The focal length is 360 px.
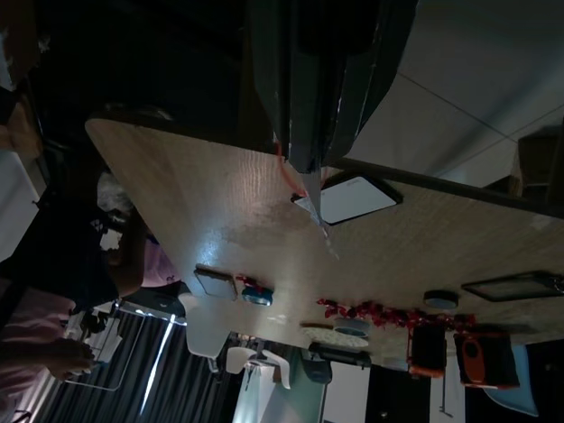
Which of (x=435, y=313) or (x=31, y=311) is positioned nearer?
(x=435, y=313)

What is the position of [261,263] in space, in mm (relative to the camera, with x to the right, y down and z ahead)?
(-33, 85, 583)

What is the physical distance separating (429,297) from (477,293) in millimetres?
67

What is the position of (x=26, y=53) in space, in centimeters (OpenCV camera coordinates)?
(-73.2, -45.3, 105.0)

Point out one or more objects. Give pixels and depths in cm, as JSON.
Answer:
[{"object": "keys", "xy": [310, 188], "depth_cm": 11.7}]

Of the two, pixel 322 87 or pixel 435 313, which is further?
pixel 435 313

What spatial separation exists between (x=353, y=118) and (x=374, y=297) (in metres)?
0.588

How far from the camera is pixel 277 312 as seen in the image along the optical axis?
0.892 metres

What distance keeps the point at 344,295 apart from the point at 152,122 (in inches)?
18.37

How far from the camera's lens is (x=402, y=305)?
63.7 centimetres

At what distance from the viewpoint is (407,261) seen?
1.469ft

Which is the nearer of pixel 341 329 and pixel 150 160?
pixel 150 160

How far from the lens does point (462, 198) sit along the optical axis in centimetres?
30.4

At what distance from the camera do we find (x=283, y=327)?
3.558 ft

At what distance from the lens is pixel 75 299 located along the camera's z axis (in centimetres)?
114.7

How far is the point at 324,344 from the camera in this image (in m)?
1.197

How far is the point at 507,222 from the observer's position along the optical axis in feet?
1.053

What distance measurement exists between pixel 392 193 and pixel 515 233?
0.126 meters
